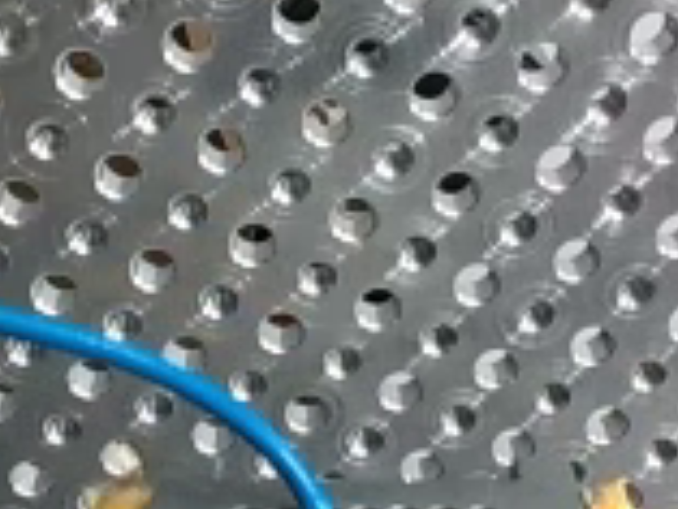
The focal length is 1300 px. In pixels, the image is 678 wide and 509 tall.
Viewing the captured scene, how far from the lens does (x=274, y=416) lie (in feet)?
0.880

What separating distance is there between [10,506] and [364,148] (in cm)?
11.0

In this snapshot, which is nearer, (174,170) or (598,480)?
(174,170)

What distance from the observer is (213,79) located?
0.237m

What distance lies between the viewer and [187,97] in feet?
0.779

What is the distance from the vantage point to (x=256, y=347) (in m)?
0.261

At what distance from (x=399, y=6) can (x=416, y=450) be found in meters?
0.094

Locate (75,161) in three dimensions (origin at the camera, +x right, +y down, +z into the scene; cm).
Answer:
(-4.9, -1.7, 24.2)

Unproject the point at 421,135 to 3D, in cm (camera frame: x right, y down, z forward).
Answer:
(1.5, -2.2, 24.3)

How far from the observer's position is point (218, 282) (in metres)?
0.254

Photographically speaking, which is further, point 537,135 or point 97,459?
point 97,459

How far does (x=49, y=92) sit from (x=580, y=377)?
0.119 metres

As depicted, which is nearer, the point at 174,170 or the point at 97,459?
the point at 174,170

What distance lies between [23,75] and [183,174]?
0.033 metres

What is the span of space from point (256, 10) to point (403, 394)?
8.6 centimetres

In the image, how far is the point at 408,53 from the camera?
0.236 m

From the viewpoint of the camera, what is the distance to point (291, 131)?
0.241 meters

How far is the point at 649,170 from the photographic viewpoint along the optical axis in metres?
0.248

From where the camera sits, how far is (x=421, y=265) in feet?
0.836

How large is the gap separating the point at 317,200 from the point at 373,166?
1.3 cm

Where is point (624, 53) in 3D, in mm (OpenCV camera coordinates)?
(51, -36, 238)
